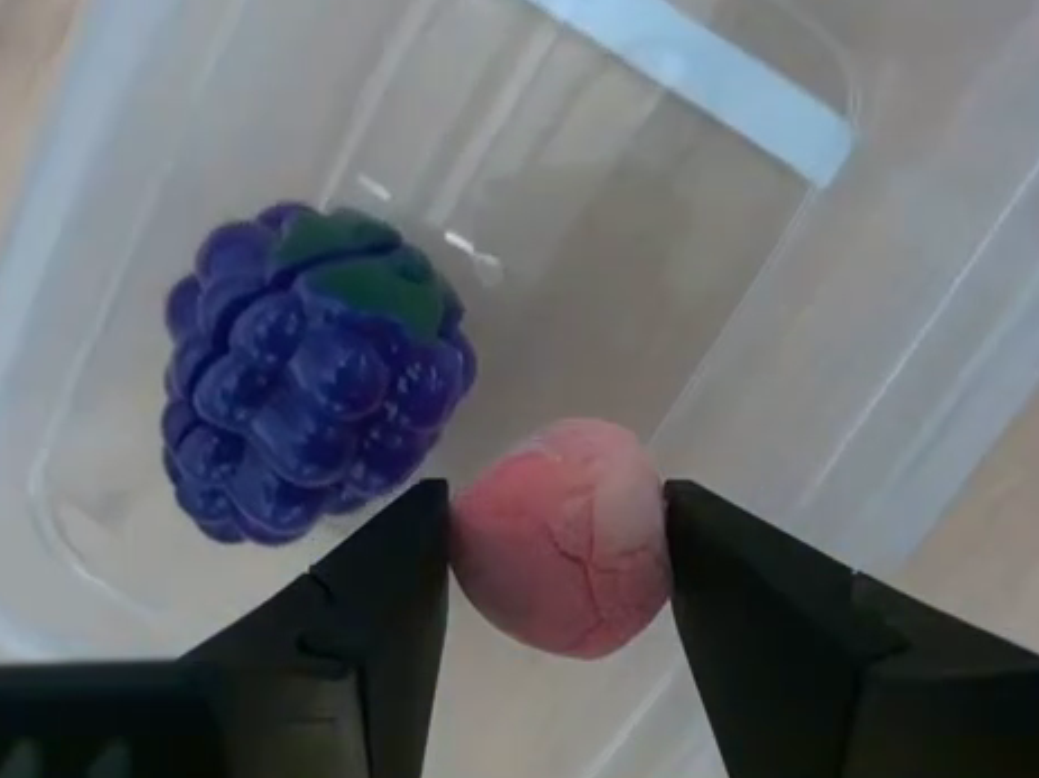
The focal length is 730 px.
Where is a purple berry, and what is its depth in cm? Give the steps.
Position in the image: (313, 404)
Endpoints: (314, 525), (326, 213)
Apparent span = √((326 - 314)² + (525 - 213)²) = 312 px
Real span ≈ 4.9 cm
Distance from the camera = focal length · real span / apparent span = 730 · 4.9 / 312 = 11.5 cm
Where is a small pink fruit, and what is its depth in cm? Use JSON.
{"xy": [564, 570], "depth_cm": 8.9}
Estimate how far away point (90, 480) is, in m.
0.157
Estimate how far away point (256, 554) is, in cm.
15.8
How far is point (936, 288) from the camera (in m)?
0.140
